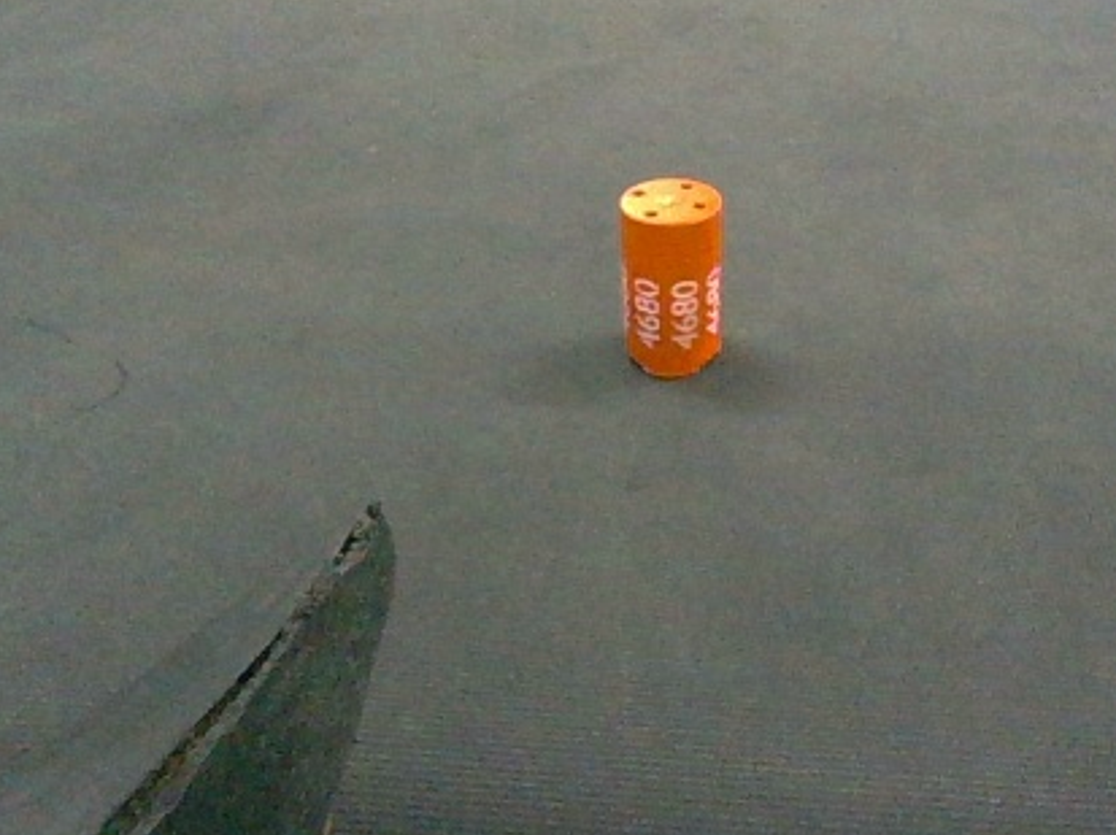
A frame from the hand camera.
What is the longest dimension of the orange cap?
About 9.0 cm.
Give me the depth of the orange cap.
About 45.9 cm.
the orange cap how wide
About 4.3 cm.
